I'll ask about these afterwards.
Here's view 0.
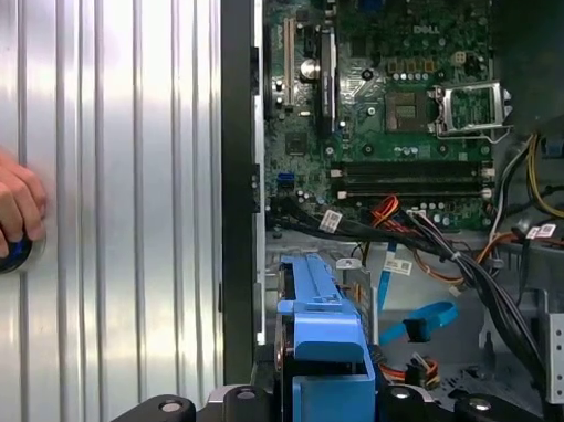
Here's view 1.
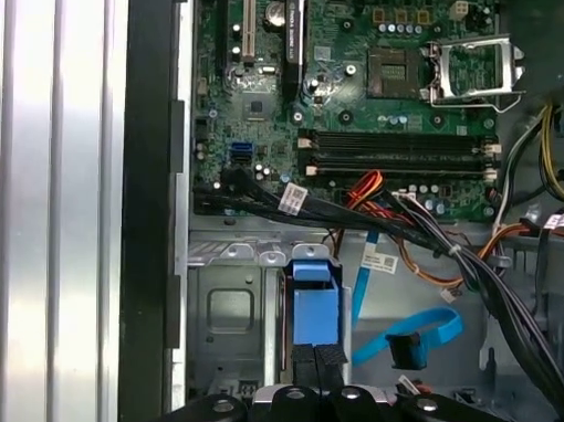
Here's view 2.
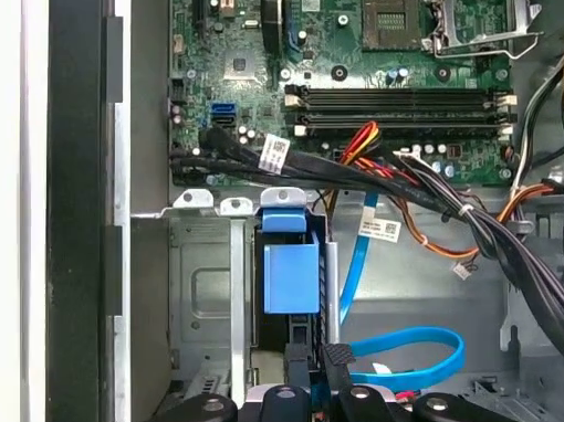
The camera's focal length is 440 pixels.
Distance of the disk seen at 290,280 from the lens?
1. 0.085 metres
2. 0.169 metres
2
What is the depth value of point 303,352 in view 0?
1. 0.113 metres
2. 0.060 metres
1
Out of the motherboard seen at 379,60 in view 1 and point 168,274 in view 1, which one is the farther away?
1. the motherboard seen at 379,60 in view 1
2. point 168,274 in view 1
1
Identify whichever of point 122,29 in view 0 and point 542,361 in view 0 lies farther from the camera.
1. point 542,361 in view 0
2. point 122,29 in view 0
2
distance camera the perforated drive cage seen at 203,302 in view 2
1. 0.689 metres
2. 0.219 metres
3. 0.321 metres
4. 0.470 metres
3
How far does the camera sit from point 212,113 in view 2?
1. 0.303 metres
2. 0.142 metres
1
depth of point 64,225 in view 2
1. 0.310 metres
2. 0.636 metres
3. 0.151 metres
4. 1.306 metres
3
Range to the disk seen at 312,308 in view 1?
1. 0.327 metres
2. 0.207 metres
2
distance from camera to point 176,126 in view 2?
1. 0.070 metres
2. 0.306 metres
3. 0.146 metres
2
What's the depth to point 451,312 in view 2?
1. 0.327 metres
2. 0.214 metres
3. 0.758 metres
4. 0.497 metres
1
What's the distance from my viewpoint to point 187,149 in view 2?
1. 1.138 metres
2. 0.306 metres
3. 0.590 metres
2
